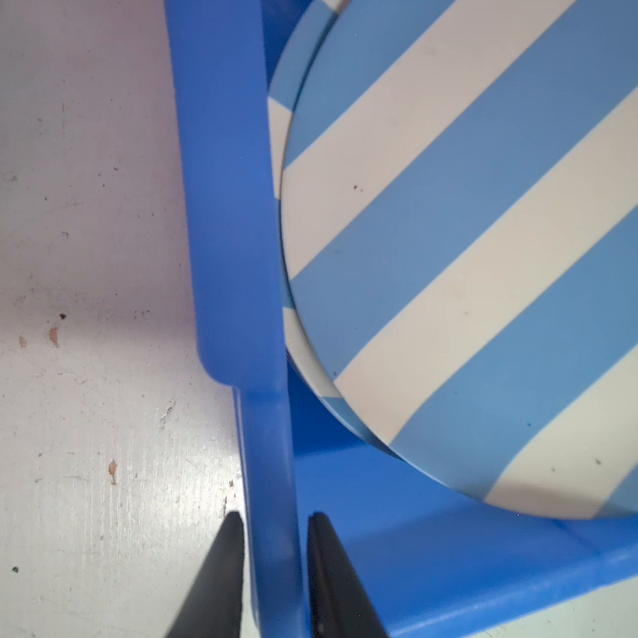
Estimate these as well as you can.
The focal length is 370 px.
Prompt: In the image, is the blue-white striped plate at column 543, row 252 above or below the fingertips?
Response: In the image, the blue-white striped plate at column 543, row 252 is above the fingertips.

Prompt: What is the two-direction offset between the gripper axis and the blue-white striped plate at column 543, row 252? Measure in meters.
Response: Move 0.089m to the right and 0.053m up.

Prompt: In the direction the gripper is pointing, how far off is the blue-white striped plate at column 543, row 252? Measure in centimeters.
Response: Around 5.6cm forward.

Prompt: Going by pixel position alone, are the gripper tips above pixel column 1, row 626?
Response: Yes.

